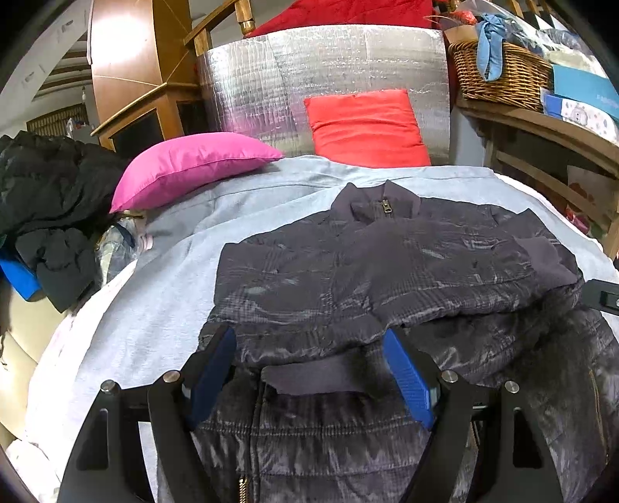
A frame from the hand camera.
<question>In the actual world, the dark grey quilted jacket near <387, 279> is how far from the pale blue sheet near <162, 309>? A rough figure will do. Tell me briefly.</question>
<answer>About 30cm.</answer>
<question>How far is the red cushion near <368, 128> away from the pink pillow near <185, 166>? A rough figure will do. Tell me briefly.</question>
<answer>Approximately 59cm.</answer>
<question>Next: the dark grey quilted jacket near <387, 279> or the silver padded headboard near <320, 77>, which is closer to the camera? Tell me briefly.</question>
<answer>the dark grey quilted jacket</answer>
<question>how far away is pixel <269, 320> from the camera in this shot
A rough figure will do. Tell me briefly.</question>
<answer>It's about 21cm away.</answer>
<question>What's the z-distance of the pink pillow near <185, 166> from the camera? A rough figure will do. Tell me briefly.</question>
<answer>It's about 41cm away.</answer>
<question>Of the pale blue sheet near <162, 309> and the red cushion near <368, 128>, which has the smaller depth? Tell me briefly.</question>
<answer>The pale blue sheet is the nearer one.</answer>
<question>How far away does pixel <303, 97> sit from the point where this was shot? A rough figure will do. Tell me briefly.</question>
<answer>Approximately 76cm.</answer>
